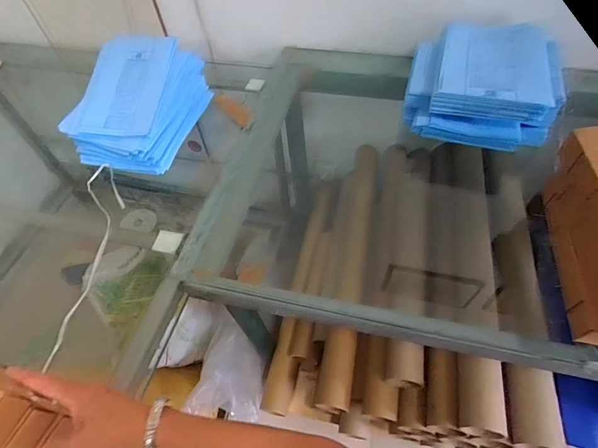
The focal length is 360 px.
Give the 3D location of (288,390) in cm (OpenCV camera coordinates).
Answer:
(-3.2, 51.7, 110.3)

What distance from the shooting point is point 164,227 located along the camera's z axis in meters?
2.00

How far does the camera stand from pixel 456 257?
3.241 feet

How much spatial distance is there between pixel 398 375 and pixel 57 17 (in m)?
1.54

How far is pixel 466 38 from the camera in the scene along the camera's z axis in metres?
0.82

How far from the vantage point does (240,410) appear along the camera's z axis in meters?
1.08

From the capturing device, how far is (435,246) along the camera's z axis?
3.440 ft

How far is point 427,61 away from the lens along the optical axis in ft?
2.77

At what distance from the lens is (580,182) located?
57.8 cm

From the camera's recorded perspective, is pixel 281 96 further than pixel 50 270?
No

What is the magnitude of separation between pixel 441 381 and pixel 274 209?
44.14 inches

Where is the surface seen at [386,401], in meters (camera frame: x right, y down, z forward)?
(0.205, 0.416, 0.834)

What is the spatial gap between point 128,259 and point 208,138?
2.347ft

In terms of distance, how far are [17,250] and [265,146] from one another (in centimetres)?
156.6

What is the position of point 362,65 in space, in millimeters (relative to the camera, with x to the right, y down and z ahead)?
(188, -468, 1046)

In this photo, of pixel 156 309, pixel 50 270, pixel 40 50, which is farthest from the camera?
pixel 50 270

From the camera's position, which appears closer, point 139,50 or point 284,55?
point 139,50

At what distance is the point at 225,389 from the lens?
3.465 feet

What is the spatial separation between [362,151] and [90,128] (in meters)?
0.92

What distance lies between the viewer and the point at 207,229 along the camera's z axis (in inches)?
27.06

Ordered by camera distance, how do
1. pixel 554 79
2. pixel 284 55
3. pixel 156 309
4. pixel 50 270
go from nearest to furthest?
pixel 156 309
pixel 554 79
pixel 284 55
pixel 50 270

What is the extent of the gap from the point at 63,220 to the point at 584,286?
2.11 meters

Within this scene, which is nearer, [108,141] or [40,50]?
[108,141]
